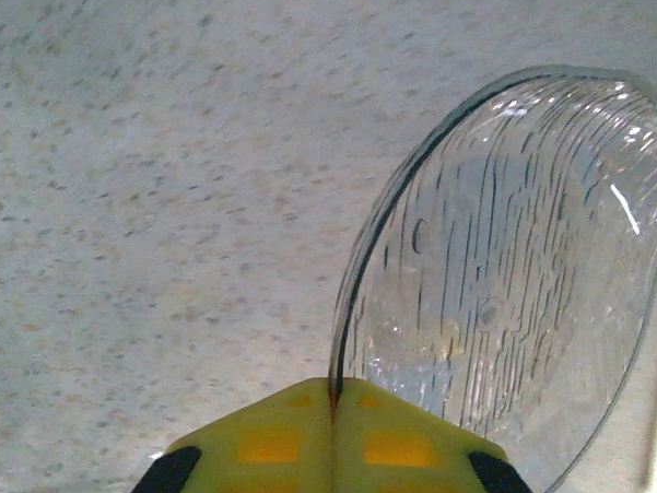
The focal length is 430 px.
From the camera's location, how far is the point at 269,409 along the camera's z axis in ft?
0.248

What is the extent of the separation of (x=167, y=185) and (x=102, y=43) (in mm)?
53

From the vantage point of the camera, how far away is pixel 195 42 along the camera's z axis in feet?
0.522

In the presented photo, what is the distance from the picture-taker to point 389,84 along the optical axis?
0.639ft

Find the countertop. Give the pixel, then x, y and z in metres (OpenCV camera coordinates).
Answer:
[142,206], at (-0.070, -0.015, 0.159)

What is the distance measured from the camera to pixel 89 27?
0.145 meters

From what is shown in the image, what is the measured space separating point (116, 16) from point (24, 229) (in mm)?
80

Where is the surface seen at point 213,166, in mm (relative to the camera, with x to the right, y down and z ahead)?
(-45, -31, 168)

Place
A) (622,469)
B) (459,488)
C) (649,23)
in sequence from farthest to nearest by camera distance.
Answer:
(622,469) → (649,23) → (459,488)

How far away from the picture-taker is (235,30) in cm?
16.5

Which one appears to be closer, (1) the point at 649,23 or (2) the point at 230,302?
(2) the point at 230,302

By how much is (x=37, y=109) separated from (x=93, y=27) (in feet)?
0.112

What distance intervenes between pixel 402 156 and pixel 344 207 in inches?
1.51

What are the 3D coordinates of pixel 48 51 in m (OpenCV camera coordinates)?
(-0.094, -0.065, 0.141)

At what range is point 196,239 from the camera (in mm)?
168

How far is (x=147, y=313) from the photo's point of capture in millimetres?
164

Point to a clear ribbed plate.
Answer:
(513, 271)

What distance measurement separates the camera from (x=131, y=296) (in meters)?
0.161

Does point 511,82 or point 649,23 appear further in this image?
point 649,23
